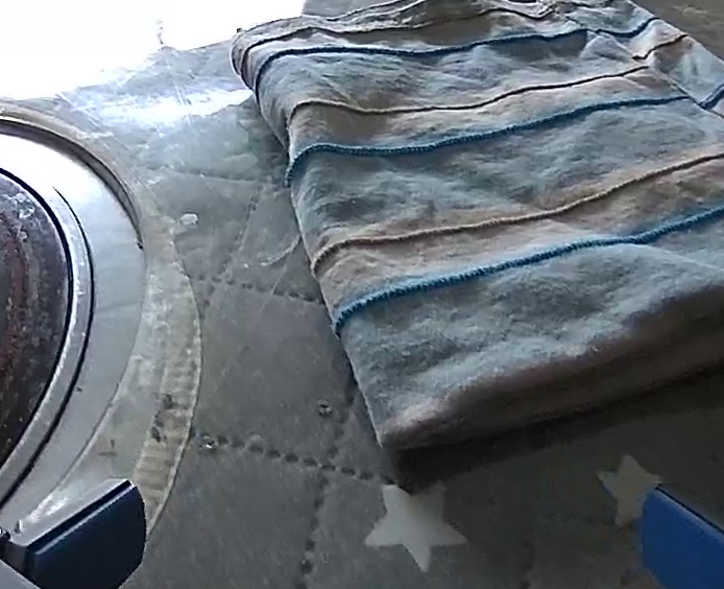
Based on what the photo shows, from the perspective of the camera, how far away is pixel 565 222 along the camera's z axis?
243 mm

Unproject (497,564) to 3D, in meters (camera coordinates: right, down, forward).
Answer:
(0.032, 0.065, 0.178)

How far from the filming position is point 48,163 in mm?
300

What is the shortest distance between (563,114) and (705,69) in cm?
8.1

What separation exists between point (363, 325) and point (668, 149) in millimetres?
135

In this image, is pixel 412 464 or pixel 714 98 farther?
pixel 714 98

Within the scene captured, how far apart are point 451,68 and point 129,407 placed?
7.43 inches

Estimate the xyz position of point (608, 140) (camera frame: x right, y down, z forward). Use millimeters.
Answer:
(88, -56, 265)

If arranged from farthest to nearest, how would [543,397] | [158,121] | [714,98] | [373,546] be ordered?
1. [158,121]
2. [714,98]
3. [543,397]
4. [373,546]

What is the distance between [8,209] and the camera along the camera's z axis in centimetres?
27.6

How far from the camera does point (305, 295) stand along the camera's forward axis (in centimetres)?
24.3

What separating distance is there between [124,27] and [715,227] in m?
0.315

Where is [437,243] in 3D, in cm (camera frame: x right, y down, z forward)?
(2.3, -1.5, 23.3)

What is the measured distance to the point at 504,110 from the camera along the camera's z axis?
28.3 cm

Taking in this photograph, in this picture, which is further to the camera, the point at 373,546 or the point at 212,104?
the point at 212,104

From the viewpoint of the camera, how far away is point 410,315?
8.26 inches

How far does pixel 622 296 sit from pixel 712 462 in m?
0.055

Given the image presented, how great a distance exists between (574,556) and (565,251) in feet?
0.300

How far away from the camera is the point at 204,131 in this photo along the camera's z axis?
31.3 centimetres

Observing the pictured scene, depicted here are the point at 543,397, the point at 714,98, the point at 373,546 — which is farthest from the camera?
the point at 714,98

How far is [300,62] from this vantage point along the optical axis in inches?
11.27

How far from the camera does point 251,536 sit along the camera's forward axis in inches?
7.13
